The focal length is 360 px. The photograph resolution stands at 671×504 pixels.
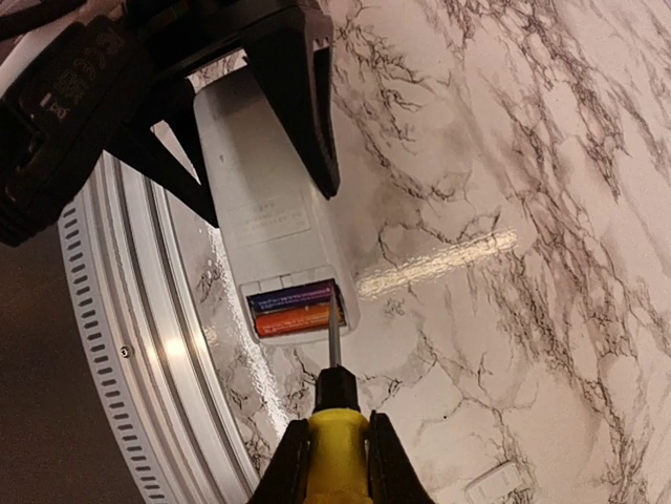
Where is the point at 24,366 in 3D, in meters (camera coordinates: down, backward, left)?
(0.123, -0.273, 0.317)

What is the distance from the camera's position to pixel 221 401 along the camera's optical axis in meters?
0.26

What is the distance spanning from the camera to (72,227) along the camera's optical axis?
0.928 ft

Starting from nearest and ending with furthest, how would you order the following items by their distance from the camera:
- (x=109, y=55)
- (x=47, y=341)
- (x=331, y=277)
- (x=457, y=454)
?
(x=109, y=55) → (x=331, y=277) → (x=457, y=454) → (x=47, y=341)

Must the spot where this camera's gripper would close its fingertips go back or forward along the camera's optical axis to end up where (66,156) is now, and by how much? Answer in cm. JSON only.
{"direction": "back", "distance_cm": 4.2}

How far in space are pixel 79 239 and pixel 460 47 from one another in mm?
392

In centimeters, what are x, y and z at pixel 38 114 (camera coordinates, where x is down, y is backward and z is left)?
(-2.3, -4.6, 5.0)

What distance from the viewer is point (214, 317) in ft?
0.88

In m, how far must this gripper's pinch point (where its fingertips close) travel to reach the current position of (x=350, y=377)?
0.02

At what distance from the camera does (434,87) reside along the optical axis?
0.28 m

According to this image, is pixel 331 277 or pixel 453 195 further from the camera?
pixel 453 195

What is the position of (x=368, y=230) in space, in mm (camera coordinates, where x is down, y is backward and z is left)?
(-14, -269, -31)

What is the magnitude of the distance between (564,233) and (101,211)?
40.6 centimetres

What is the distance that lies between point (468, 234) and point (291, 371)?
0.17 m

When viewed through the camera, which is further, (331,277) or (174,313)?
(174,313)

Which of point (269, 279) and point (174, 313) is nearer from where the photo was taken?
point (269, 279)

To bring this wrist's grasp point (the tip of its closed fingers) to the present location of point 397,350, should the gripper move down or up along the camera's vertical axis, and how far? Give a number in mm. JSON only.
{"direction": "down", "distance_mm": 24}

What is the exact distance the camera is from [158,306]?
0.27 metres

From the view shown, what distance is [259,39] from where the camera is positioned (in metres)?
0.10

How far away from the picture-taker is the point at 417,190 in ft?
0.89

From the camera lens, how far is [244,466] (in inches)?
10.16

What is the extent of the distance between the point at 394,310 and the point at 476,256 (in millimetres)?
76

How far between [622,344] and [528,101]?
240 mm

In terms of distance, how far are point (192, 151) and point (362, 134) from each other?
0.490ft

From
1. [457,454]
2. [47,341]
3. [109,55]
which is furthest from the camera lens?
[47,341]

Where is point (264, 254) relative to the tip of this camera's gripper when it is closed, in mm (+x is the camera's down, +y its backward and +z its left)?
(-49, -64, 30)

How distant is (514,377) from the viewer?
0.25 meters
